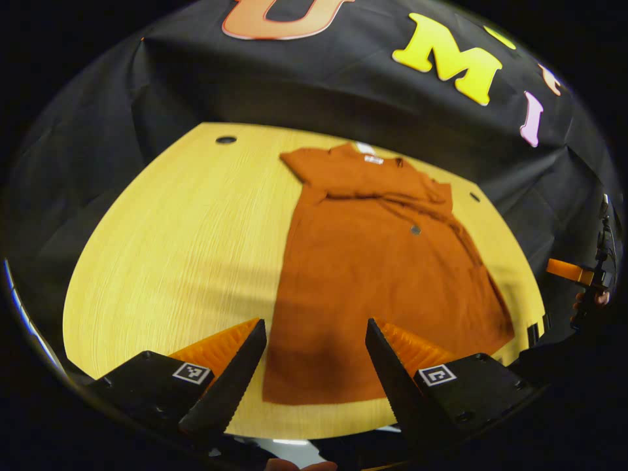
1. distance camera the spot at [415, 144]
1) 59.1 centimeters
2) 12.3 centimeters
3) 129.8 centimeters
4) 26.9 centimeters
1
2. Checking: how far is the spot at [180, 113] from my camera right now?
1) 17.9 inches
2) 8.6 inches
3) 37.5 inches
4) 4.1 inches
1
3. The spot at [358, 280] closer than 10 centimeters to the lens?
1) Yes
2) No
2
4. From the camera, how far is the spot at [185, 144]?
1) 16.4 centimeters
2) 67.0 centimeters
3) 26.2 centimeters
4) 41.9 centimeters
4
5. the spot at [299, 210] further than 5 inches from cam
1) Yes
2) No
1
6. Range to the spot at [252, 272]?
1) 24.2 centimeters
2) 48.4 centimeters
1
